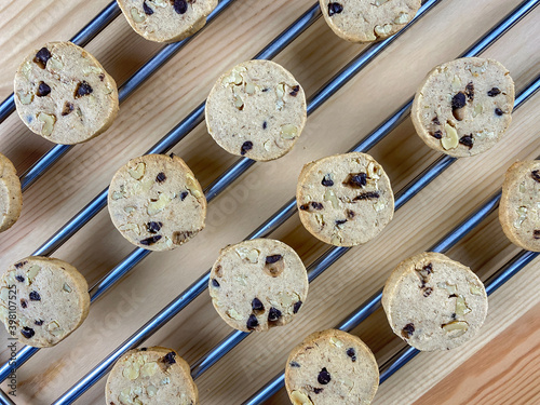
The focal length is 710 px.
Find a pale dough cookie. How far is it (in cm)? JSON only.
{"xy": [434, 301], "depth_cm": 32.3}
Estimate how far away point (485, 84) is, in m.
0.320
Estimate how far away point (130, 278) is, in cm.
35.5
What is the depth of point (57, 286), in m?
0.332
